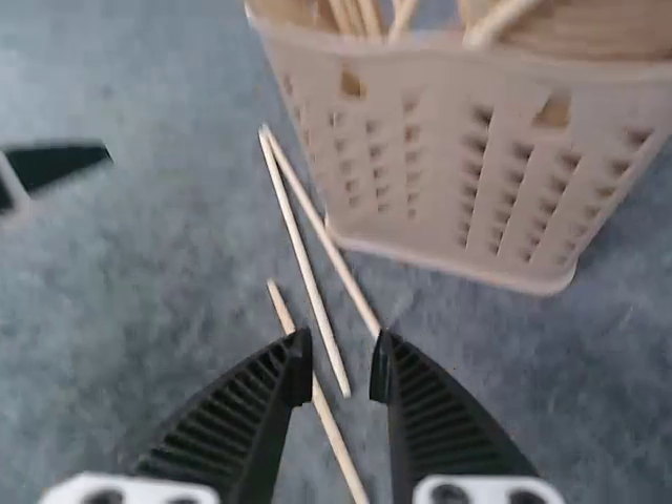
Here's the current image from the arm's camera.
**farther from camera: pixel x=129, y=126 or the loose chopstick at x=282, y=314?**
pixel x=129, y=126

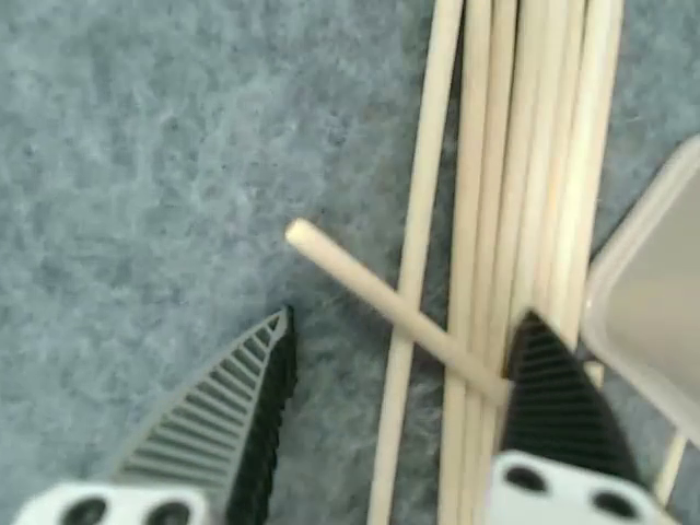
**farther from camera: pixel x=127, y=21 or the single chopstick at x=383, y=296?**
the single chopstick at x=383, y=296

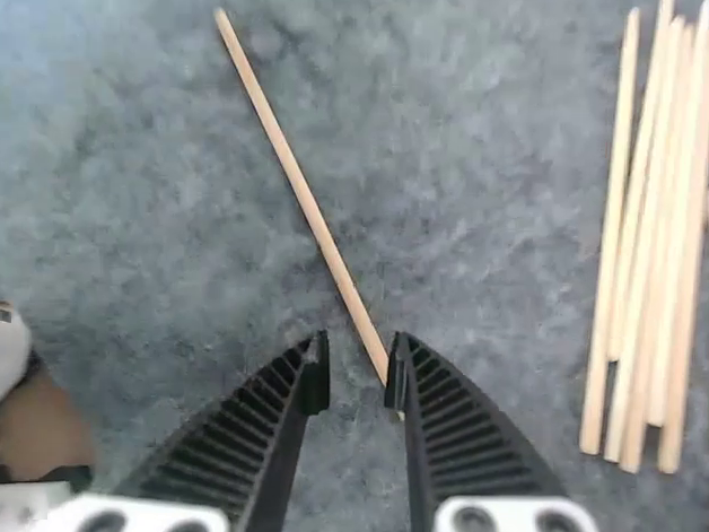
**farther from camera: the lone chopstick at x=304, y=198 or pixel x=273, y=497?**
the lone chopstick at x=304, y=198

